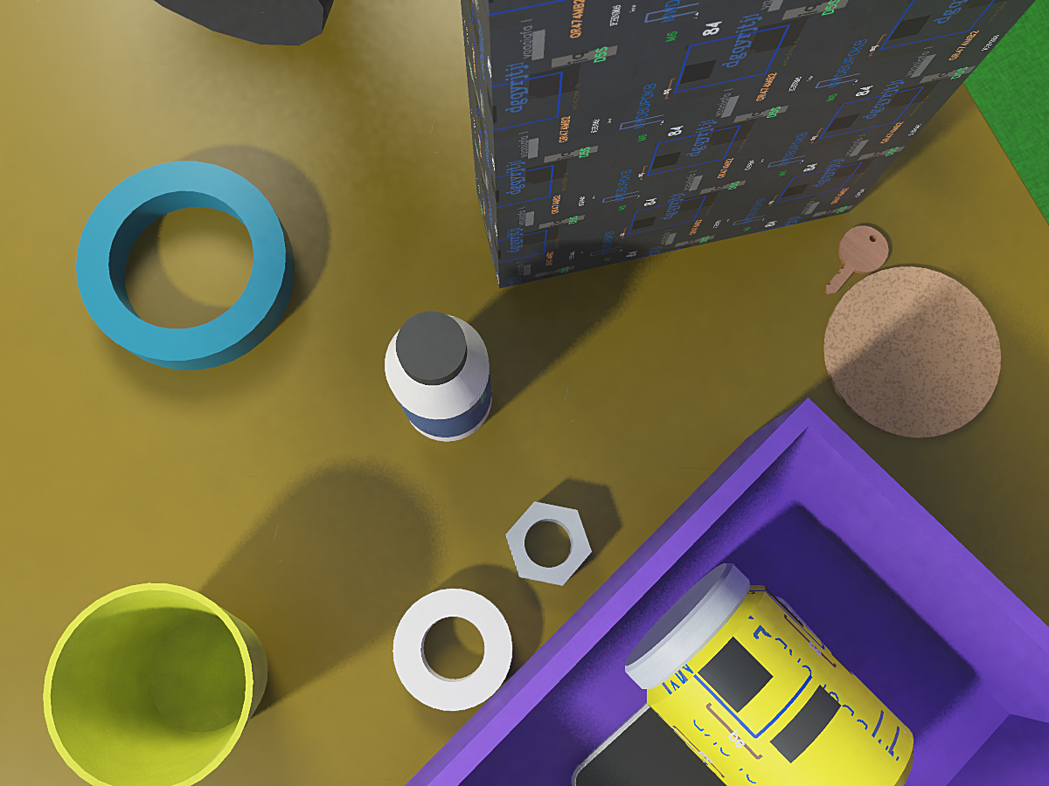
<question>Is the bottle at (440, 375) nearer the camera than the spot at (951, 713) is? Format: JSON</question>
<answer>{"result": true}</answer>
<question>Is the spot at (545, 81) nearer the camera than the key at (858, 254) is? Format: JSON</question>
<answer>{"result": true}</answer>
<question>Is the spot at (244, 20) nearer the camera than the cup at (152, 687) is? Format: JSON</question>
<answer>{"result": true}</answer>
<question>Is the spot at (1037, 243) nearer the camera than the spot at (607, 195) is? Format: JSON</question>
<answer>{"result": false}</answer>
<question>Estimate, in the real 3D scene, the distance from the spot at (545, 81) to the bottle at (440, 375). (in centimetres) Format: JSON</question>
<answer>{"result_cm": 14.2}</answer>
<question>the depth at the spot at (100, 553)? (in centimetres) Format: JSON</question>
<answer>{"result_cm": 55.7}</answer>
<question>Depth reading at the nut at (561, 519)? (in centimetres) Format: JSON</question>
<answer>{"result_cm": 54.3}</answer>
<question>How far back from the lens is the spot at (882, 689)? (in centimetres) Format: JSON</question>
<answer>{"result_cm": 54.7}</answer>
